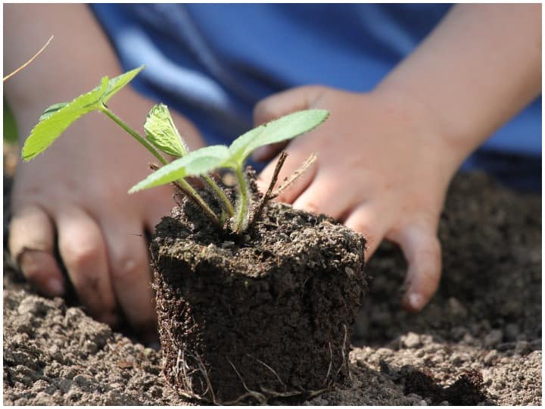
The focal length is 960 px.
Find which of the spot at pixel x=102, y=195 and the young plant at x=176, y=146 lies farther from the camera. The spot at pixel x=102, y=195 is farther.
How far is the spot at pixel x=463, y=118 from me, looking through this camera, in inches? 17.3 in.
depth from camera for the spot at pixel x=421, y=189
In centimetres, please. It's 41.4 cm away.
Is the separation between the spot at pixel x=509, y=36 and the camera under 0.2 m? no
